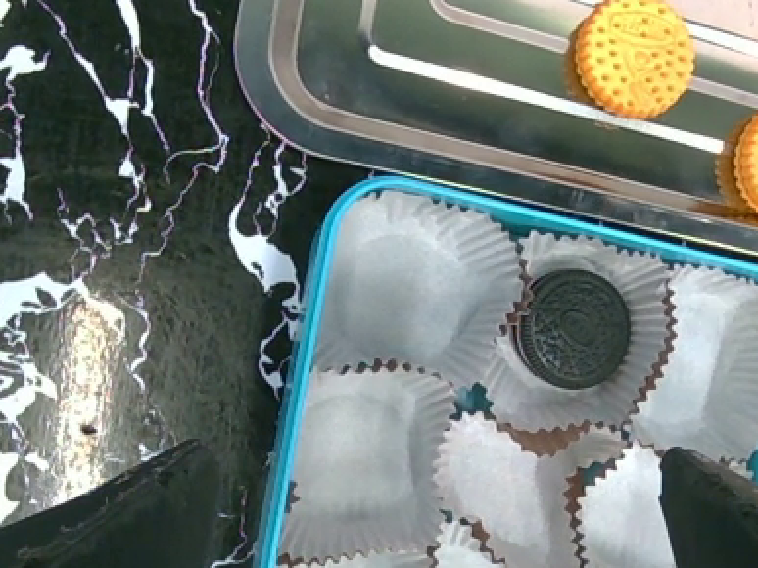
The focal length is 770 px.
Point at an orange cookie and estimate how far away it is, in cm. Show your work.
Pixel: (635, 47)
Edge pixels: (592, 13), (677, 99)
Size in the image = √((677 − 592)² + (99 − 13)²) = 121 px
Real size ≈ 4.7 cm
Distance from the camera = focal length × real size ÷ size in the image = 770 × 4.7 ÷ 121 = 29.9 cm
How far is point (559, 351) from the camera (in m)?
0.289
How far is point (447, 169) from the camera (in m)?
0.285
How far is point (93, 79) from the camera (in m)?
0.259
